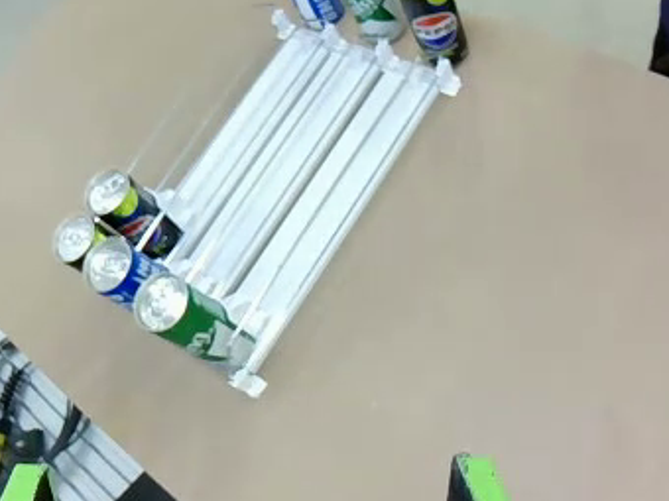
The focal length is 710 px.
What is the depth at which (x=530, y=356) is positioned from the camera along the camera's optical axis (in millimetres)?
591

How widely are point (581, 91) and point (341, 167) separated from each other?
0.836 ft

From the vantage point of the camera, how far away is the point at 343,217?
0.701 meters

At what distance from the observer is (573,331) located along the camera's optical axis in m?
0.587

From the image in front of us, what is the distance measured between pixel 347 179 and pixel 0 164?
1.762 ft

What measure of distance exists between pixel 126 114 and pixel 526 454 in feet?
2.067

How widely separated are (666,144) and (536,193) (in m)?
0.136

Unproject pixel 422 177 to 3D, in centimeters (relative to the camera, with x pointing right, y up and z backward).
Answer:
(8.6, 7.1, -69.4)

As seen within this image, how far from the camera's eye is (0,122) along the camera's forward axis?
3.201 ft

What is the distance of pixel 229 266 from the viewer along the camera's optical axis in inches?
28.44

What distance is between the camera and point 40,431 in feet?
2.976

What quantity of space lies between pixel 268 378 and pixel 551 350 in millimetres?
262

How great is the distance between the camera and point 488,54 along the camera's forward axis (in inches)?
28.47

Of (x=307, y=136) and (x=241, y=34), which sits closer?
(x=307, y=136)

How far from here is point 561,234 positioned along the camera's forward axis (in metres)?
0.623

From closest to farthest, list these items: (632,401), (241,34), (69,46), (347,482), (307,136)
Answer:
(632,401), (347,482), (307,136), (241,34), (69,46)

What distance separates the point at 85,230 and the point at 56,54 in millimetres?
475

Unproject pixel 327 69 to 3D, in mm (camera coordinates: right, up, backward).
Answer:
(-6, 201, -782)

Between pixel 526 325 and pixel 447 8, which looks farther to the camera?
pixel 447 8

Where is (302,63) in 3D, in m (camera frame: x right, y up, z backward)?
(-0.035, 0.213, -0.800)

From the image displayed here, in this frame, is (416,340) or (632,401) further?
(416,340)

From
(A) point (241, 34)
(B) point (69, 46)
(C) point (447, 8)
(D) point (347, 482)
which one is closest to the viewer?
(D) point (347, 482)

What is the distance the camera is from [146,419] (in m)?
0.693
